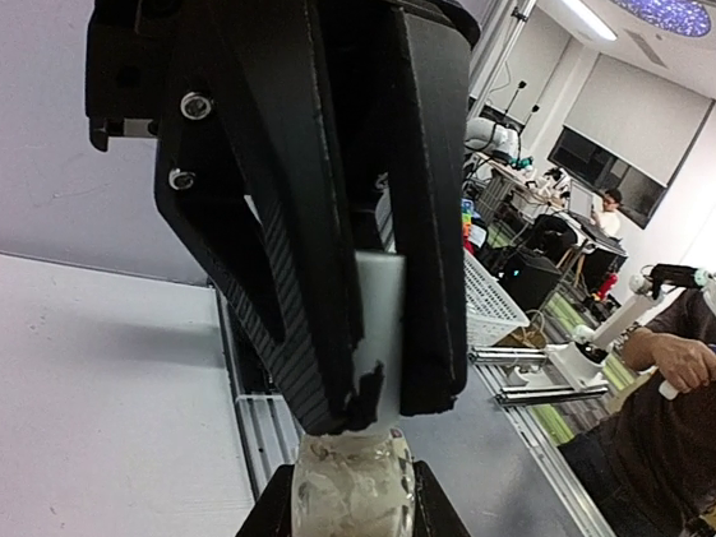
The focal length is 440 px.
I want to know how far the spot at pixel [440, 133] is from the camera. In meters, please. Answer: About 0.076 meters
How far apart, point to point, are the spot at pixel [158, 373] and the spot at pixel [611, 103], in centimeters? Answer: About 551.1 centimeters
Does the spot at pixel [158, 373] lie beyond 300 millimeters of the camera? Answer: Yes
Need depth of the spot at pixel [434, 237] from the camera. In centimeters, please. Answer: About 7.0 centimeters
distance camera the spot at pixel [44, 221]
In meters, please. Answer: About 0.593 meters
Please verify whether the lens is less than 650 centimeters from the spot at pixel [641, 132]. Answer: Yes
